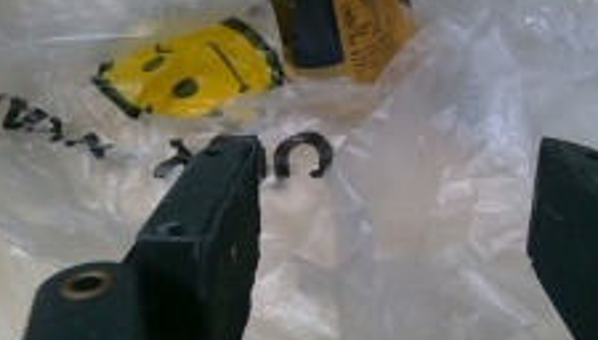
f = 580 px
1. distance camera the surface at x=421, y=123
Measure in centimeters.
22.0
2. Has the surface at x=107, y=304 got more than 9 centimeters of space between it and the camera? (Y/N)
N.
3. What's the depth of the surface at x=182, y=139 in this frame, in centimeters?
24.9
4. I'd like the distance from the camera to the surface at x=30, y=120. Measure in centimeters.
26.8
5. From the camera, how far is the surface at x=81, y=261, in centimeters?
23.1
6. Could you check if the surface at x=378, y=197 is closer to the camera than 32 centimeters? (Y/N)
Y.
